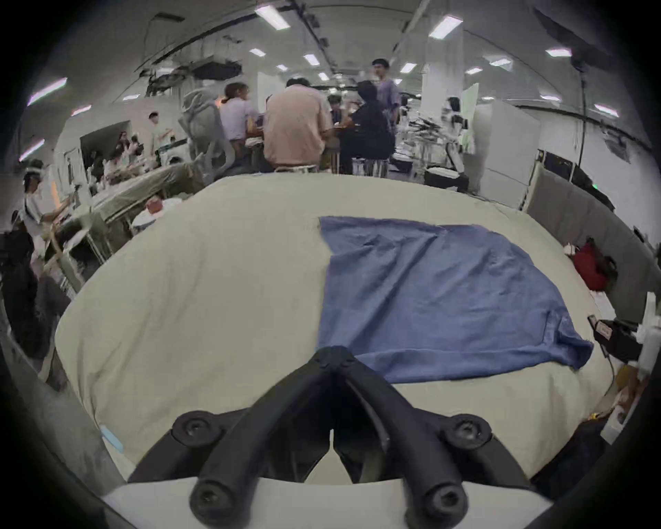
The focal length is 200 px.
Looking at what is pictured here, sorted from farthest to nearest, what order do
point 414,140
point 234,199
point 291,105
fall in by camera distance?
1. point 414,140
2. point 291,105
3. point 234,199

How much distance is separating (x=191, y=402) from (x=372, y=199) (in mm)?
724

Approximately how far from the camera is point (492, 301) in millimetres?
291

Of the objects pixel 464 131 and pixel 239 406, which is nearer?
pixel 239 406

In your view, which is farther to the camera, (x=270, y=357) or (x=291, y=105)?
(x=291, y=105)

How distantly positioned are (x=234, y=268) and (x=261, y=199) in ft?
1.264

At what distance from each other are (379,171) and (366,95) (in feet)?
3.118

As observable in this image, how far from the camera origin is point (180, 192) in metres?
1.685

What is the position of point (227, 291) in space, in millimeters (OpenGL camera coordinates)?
(-176, -46, -304)

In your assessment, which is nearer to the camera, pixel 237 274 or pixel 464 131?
pixel 237 274

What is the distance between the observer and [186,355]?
8.05 inches

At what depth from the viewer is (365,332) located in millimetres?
251

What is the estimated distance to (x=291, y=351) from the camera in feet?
0.755

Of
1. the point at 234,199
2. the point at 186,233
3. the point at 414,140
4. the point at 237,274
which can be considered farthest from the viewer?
the point at 414,140

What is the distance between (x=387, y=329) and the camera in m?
0.260

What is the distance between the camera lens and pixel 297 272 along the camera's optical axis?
0.348 m

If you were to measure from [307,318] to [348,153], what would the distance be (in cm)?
199.6

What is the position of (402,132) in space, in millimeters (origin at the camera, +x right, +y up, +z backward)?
(1324, 2434, -2918)

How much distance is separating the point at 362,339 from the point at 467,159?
4.048m

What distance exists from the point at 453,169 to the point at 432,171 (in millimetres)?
450

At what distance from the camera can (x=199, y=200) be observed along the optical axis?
0.696m

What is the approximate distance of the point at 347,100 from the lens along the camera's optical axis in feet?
4.728

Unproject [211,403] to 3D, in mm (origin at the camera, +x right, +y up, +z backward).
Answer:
(-139, -162, -163)
